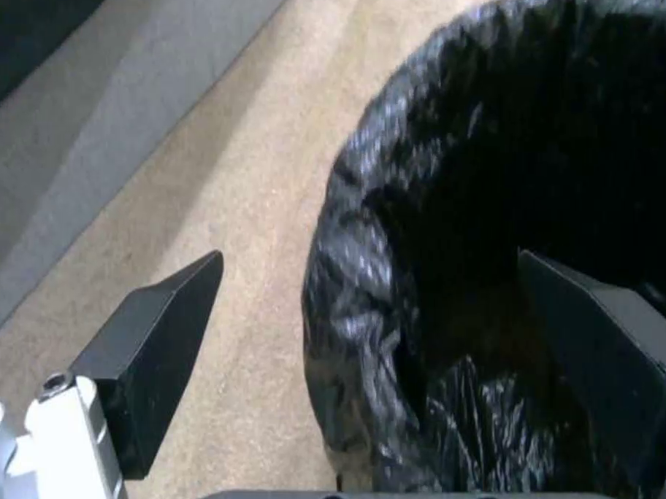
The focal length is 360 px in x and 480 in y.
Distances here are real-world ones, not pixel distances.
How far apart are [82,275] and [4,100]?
0.554ft

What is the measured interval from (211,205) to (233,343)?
0.545 feet

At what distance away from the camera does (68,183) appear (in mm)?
418

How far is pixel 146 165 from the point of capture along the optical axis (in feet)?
1.732

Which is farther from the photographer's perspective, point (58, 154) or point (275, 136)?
point (275, 136)

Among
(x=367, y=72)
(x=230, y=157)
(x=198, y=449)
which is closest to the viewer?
(x=198, y=449)

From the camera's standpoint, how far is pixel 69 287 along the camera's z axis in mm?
437

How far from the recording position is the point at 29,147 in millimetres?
367

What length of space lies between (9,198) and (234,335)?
0.804 feet

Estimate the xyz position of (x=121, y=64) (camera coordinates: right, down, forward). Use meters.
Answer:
(-0.258, -0.170, 0.441)

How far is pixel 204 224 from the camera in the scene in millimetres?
481

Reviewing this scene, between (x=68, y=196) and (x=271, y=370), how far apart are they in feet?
0.938

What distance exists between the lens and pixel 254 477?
0.338m

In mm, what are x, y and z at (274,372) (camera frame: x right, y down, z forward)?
(-63, 100, 387)

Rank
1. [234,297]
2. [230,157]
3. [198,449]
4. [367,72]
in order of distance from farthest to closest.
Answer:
[367,72] → [230,157] → [234,297] → [198,449]

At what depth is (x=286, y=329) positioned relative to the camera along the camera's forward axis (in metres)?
0.411

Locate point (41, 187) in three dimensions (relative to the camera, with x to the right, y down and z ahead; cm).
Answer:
(-31.5, -5.0, 39.0)

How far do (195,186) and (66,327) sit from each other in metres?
0.201

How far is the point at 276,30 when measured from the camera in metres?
0.694

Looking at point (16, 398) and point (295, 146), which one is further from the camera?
point (295, 146)

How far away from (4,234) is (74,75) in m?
0.144

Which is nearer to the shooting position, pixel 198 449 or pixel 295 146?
pixel 198 449

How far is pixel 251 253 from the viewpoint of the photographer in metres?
0.459
